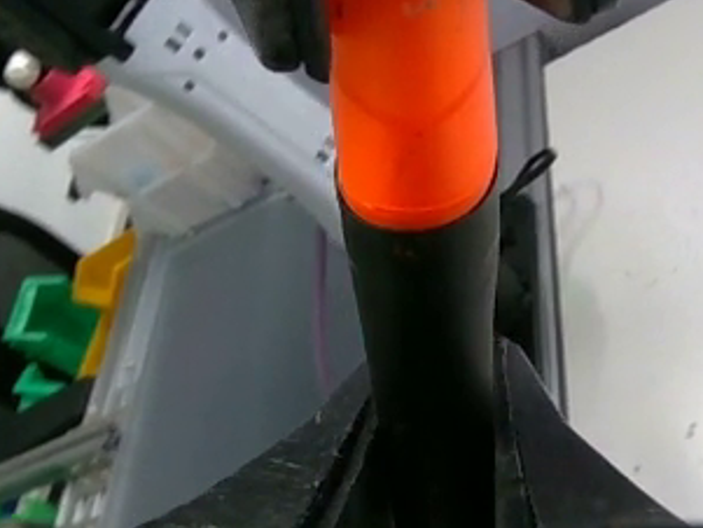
### please estimate depth for the point at (31, 141)
Use cm. Leave out the unit.
194.0

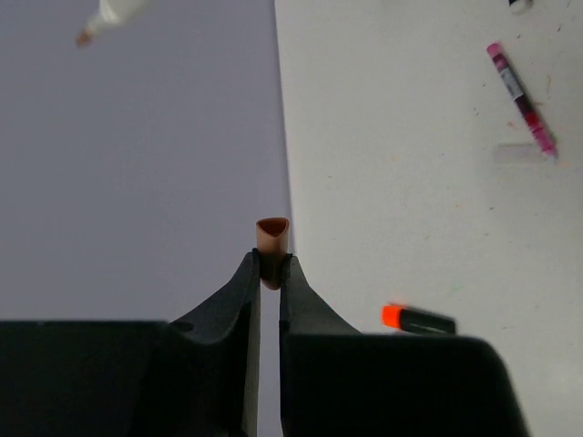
### please estimate depth for the point at (426, 14)
Use cm. Leave out the unit.
38.6

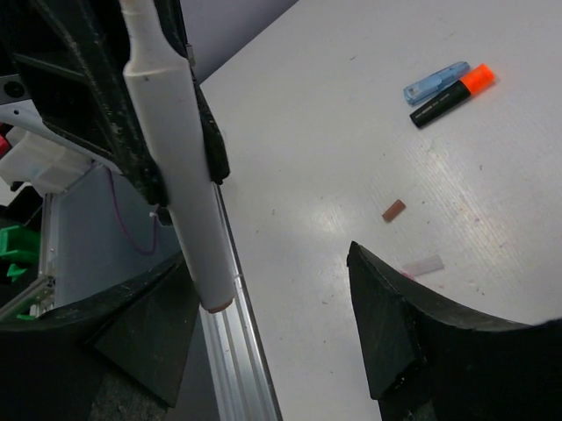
### please estimate depth for the point at (150, 310)
Use cm. Leave out the unit.
9.2

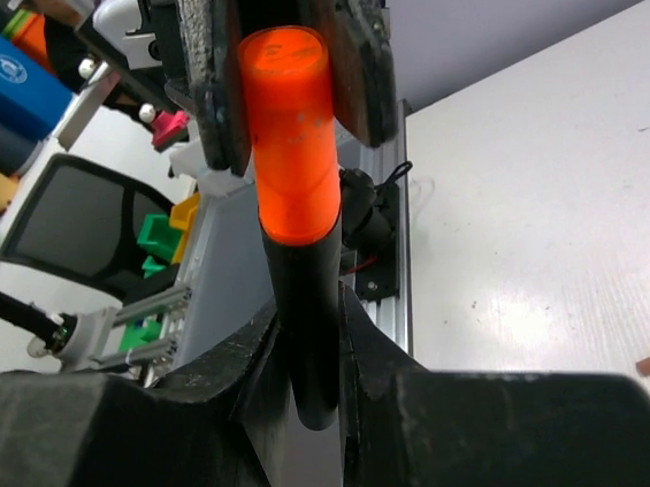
### please estimate depth for the point at (158, 146)
Use cm. Leave out the unit.
149.7

